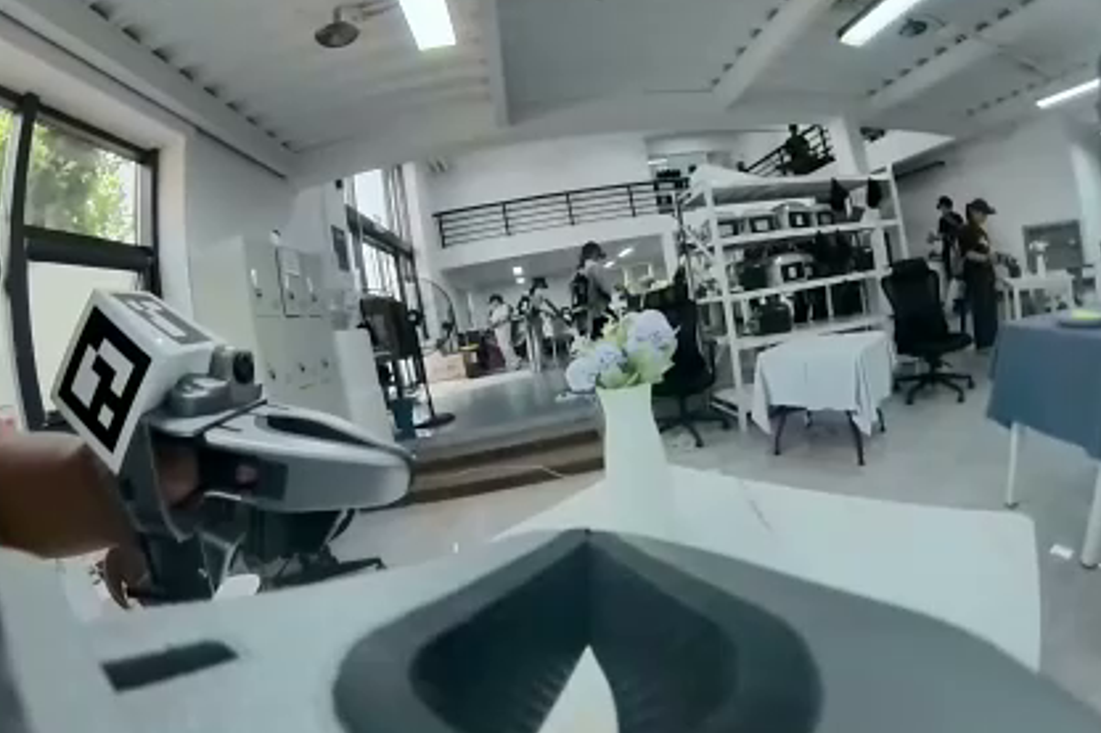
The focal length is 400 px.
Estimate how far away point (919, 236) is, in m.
4.131
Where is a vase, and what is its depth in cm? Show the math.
Position in the image: (636, 469)
Endpoints: (603, 464), (669, 460)
Span in pixels = √((669 - 603)² + (464 - 460)²) = 66 px
True span ≈ 9.4 cm
Distance from the camera = focal length × true span / span in pixels = 400 × 9.4 / 66 = 57.0 cm
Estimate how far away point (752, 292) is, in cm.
288.8
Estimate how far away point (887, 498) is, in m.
1.595
